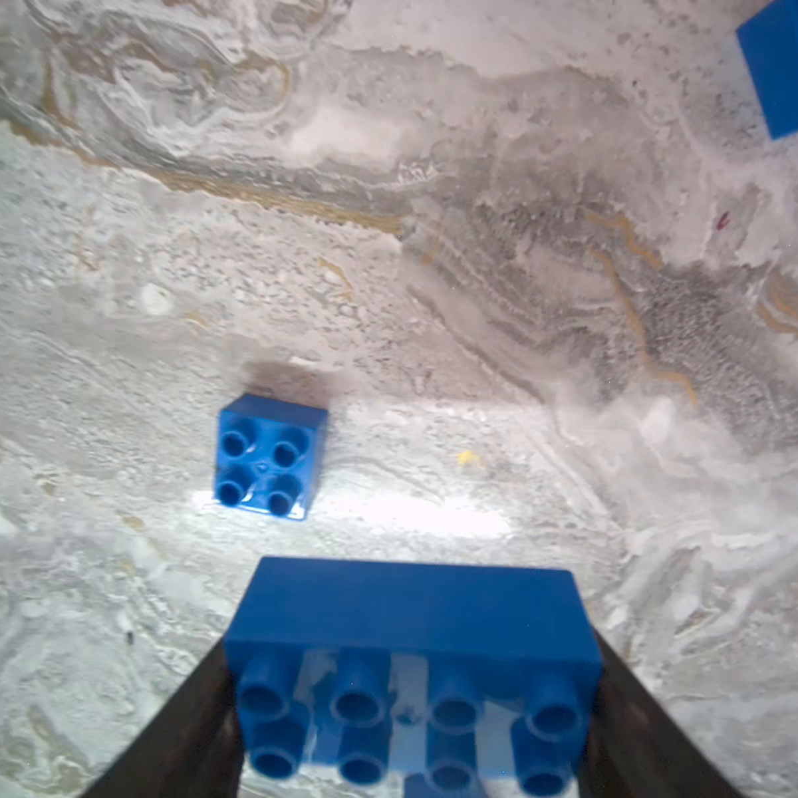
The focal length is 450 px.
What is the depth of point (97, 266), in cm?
15.2
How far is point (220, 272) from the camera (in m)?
0.151
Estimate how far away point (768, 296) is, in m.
0.144
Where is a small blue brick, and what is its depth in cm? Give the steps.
Pixel: (271, 436)
Edges: (217, 446), (320, 466)
Span in pixels = sqrt((320 - 217)^2 + (466 - 446)^2) = 105 px
Physical span: about 3.2 cm
Distance from the camera = focal length * physical span / span in pixels = 450 * 3.2 / 105 = 13.7 cm
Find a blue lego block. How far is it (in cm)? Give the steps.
Pixel: (426, 671)
Edges: (232, 672), (595, 688)
Span in pixels = sqrt((595 - 232)^2 + (688 - 672)^2) = 363 px
Physical span: about 6.1 cm
Distance from the camera = focal length * physical span / span in pixels = 450 * 6.1 / 363 = 7.6 cm
